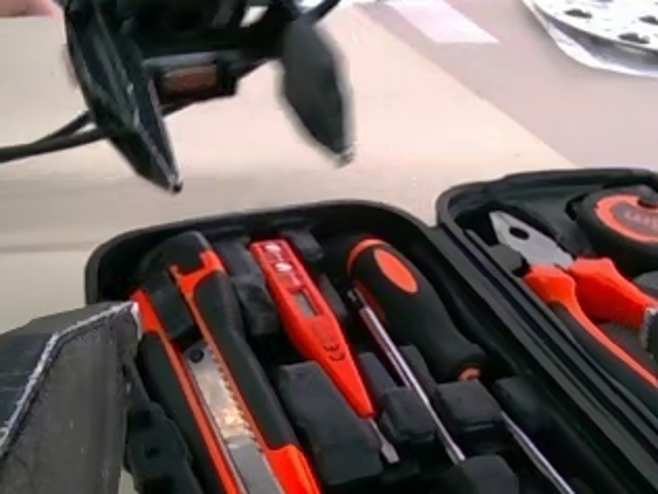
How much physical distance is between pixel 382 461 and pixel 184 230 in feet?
0.438

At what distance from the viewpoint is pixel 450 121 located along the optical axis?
54.1 cm

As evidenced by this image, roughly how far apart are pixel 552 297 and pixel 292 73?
0.423 feet

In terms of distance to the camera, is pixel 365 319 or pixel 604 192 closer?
pixel 365 319

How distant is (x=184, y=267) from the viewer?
1.022 ft

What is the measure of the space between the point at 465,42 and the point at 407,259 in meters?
0.401

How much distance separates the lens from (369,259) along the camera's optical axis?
0.328 metres

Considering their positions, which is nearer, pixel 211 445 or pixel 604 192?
pixel 211 445

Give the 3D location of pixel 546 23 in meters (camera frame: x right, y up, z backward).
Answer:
(0.189, 0.192, -0.723)

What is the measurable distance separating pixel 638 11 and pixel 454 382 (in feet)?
1.890

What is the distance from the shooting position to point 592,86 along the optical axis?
0.628 metres

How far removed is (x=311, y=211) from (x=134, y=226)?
0.094m

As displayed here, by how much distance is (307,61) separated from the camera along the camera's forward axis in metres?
0.275

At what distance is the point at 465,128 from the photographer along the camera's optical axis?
1.757ft

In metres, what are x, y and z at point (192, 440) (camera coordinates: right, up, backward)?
(-0.041, -0.058, -0.244)

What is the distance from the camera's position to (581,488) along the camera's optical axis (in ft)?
0.794

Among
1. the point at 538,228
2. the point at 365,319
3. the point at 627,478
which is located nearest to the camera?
the point at 627,478

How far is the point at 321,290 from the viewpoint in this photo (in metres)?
0.324

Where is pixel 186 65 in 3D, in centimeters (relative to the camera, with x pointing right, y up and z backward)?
(-4.8, 6.1, -28.4)

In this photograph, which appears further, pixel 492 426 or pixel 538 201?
pixel 538 201

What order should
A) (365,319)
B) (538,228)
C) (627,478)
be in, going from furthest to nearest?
(538,228)
(365,319)
(627,478)

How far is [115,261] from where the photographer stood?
318 millimetres

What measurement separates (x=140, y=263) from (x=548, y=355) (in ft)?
0.519
